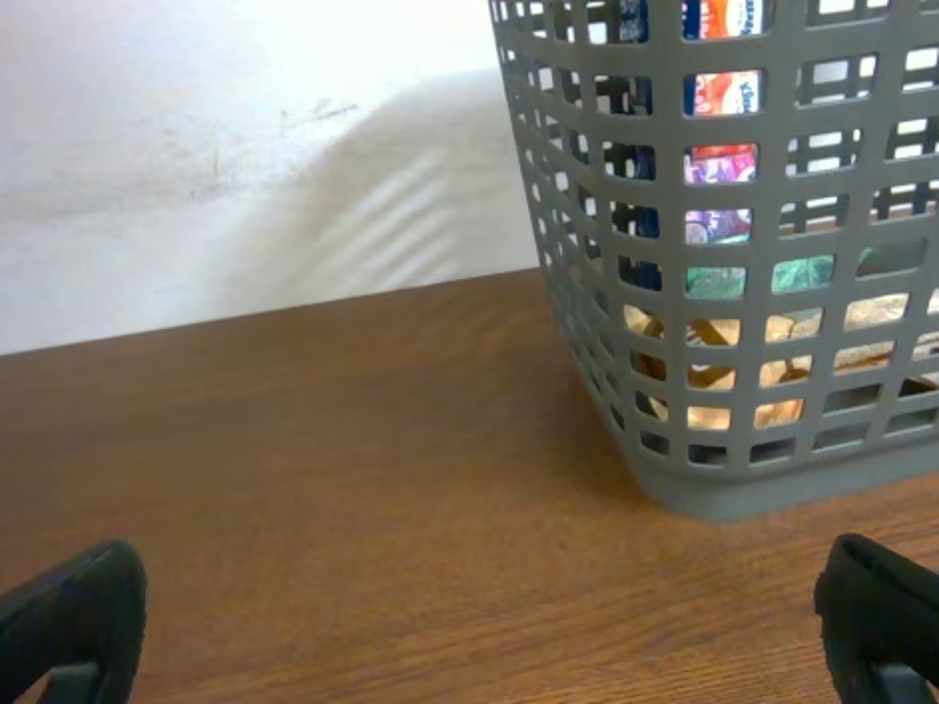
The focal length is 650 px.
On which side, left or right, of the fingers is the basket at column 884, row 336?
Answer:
right
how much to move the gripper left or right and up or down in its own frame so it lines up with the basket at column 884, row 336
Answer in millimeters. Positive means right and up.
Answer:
155, -40
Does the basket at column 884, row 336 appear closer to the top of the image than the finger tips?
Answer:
yes
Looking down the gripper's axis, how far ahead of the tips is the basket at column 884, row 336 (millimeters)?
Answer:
168
